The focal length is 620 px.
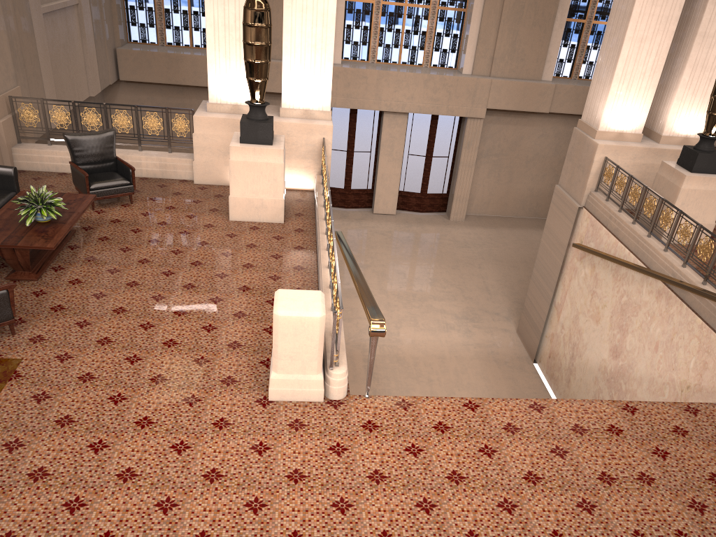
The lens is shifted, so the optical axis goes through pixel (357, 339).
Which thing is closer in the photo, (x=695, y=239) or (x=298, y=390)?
(x=298, y=390)

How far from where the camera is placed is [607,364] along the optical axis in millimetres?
8742

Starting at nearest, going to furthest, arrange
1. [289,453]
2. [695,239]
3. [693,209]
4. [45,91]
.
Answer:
1. [289,453]
2. [695,239]
3. [693,209]
4. [45,91]

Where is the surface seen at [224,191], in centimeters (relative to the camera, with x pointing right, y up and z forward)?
(-192, 213, 885)

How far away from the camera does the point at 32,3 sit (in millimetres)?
9821

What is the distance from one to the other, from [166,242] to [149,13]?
1004 cm

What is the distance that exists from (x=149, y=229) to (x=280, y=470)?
440 cm

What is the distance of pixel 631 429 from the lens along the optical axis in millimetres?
5033

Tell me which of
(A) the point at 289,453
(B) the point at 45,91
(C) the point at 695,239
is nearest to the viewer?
(A) the point at 289,453

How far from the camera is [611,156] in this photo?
365 inches

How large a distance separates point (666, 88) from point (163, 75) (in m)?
10.7

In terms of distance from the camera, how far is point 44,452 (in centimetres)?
427

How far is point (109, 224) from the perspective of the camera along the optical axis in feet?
24.7

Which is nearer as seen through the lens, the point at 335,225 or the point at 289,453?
the point at 289,453

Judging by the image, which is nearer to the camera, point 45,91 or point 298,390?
point 298,390

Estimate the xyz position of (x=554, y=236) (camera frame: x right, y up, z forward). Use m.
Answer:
(3.34, 1.75, 10.48)

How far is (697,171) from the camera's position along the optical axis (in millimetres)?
8240

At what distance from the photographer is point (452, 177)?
16743mm

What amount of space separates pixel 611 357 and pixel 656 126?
3859 mm

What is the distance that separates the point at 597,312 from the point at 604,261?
759 mm

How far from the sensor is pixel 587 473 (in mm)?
4559

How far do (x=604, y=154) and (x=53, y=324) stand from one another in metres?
7.88

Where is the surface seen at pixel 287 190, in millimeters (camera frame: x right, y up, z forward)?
(-1038, 2197, 9103)
